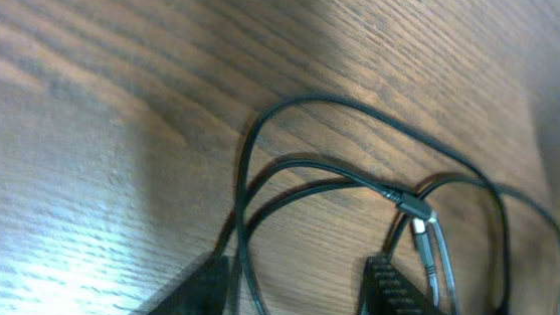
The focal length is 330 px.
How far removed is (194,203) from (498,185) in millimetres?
218

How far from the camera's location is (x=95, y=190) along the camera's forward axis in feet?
0.488

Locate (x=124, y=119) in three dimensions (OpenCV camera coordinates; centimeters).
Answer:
(-7.1, -1.7, 15.2)

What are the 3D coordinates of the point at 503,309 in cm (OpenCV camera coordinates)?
(17.1, 11.6, 23.9)

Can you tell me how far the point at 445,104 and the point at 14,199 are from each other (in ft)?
0.793

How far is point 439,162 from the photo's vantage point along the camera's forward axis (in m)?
0.215

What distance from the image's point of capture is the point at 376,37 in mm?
197

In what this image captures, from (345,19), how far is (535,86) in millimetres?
177

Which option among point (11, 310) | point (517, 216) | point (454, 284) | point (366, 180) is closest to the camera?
point (11, 310)

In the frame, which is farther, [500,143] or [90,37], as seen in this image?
[500,143]

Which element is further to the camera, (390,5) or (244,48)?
(390,5)

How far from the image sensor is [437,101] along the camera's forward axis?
214mm

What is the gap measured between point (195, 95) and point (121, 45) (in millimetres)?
38

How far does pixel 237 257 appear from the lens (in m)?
0.171

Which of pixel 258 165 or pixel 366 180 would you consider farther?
pixel 366 180

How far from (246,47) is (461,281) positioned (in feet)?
0.700

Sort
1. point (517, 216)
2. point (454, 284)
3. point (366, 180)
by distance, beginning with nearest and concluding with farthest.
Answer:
point (366, 180) < point (454, 284) < point (517, 216)

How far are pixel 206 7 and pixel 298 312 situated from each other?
0.169m

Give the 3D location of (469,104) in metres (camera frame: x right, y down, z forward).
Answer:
(0.134, -0.038, 0.224)

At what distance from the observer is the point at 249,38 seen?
0.170m

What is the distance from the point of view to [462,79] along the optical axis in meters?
0.221

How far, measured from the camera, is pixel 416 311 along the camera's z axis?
62 millimetres

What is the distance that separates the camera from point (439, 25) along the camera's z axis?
0.213 metres
